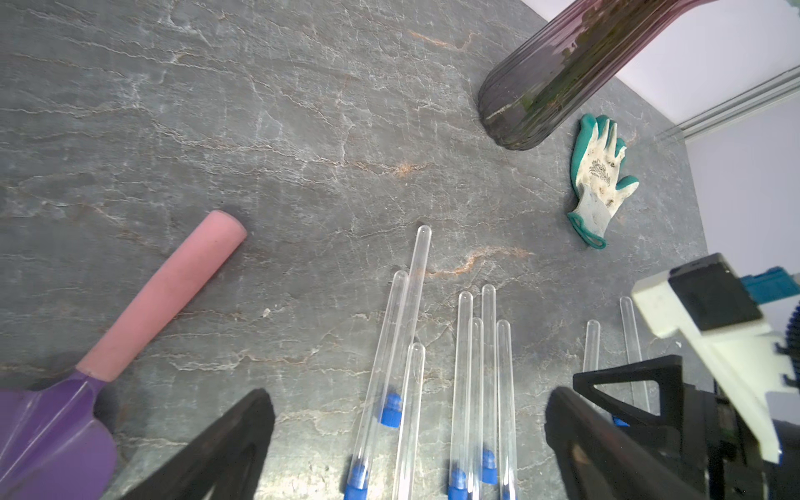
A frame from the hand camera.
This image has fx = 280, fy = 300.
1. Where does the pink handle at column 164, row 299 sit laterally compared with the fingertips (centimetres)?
left 13.6 centimetres
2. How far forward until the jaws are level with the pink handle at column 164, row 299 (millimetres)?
68 millimetres
